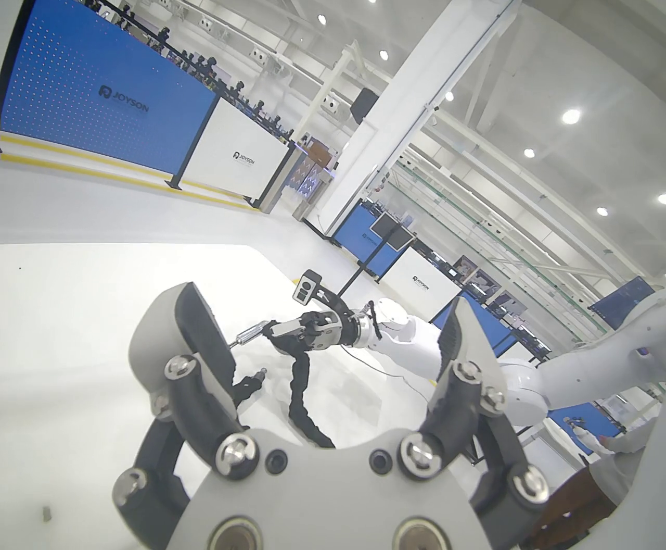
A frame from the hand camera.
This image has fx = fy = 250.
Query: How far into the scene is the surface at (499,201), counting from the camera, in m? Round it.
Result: 4.62 meters.
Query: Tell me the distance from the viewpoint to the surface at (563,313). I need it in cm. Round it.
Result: 426 centimeters.
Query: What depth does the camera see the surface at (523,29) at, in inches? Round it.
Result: 107 inches.
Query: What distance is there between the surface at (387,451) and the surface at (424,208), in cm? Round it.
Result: 560 centimeters.
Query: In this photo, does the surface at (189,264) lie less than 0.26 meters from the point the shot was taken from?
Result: Nope.
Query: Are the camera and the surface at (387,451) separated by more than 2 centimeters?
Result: Yep.
